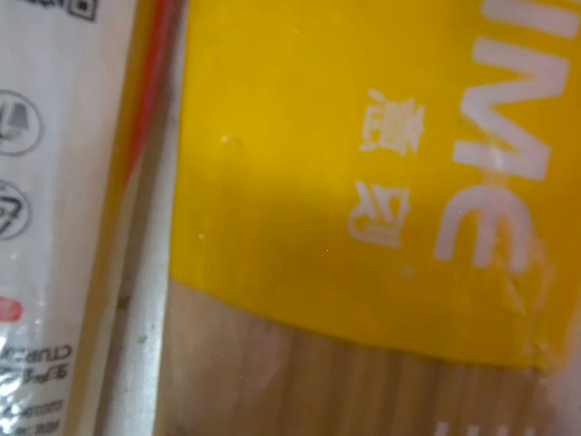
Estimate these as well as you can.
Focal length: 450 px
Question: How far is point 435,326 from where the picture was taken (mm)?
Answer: 71mm.

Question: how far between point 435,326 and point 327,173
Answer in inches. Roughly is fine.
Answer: 1in.

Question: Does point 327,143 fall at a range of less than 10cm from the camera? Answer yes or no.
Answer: Yes.

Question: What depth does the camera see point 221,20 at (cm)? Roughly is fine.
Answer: 7cm.

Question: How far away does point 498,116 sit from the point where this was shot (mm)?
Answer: 64mm.

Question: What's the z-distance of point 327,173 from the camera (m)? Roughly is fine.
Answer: 0.07m.

